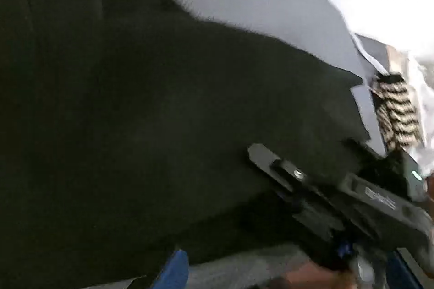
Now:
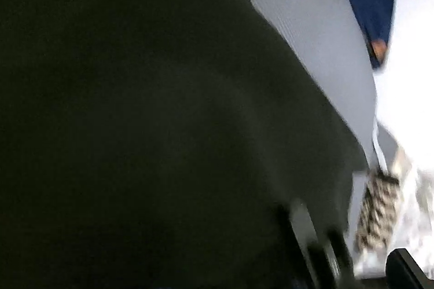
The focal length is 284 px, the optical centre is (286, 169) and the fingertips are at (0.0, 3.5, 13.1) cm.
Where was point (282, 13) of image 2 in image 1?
[205, 1]
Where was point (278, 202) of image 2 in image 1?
[243, 148]
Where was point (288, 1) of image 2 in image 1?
out of view
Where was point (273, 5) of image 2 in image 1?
[197, 3]
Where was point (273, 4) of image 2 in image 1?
[196, 2]
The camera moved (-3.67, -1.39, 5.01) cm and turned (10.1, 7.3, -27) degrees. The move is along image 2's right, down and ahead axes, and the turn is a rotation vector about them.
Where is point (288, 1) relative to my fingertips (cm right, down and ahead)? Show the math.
Match in image 1: out of view, so can't triangulate
Estimated depth ≈ 27.2 cm
Right of the camera ≈ 0.2 cm
Down from the camera ≈ -18.4 cm
From the fingertips = (right, down, depth) − fingertips = (0.2, -18.4, 27.2) − (0.0, 3.5, 13.1) = (0.2, -21.9, 14.1) cm
Would closing now pinch that exact spot? no
